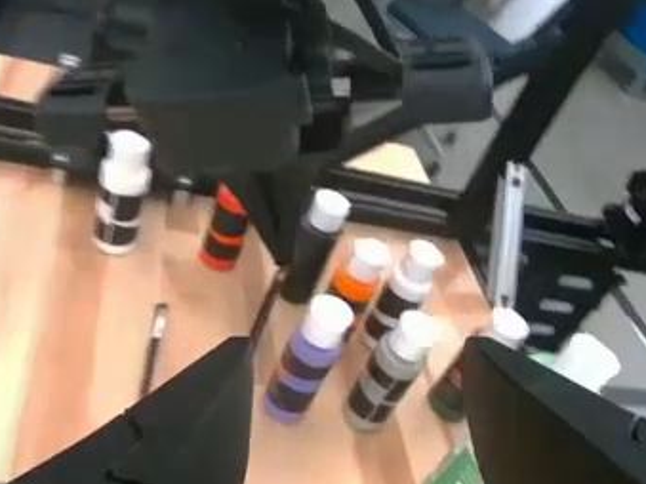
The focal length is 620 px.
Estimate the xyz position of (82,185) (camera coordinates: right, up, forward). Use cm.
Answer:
(-21.3, 5.0, 54.5)

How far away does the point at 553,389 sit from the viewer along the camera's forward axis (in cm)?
8.3

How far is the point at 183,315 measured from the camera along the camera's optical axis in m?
0.472

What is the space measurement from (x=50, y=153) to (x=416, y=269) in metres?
0.327

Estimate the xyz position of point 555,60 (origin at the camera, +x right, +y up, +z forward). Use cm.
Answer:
(20.7, 16.2, 55.4)

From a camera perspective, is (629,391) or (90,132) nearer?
(90,132)

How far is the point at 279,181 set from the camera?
26.9cm

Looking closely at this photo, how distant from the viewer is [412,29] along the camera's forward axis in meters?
2.381

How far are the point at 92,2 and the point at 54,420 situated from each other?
225.8 centimetres

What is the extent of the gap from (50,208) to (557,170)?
114.65 inches

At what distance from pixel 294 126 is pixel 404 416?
1.095 ft

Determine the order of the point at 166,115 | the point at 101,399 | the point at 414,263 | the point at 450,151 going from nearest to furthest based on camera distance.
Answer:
the point at 166,115, the point at 101,399, the point at 414,263, the point at 450,151

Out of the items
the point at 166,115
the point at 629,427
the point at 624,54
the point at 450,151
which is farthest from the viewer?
the point at 624,54

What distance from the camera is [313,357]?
387 mm

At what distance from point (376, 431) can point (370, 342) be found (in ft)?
0.257

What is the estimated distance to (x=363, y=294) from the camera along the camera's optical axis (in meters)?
0.449

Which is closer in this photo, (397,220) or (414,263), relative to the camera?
(414,263)

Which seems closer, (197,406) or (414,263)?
(197,406)

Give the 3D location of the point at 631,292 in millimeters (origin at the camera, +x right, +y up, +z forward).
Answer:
(1226, -201, 2455)

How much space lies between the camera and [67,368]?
1.316 feet

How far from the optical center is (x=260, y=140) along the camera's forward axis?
0.627 feet

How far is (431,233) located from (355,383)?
277 millimetres

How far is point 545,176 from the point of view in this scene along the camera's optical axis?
2.971m
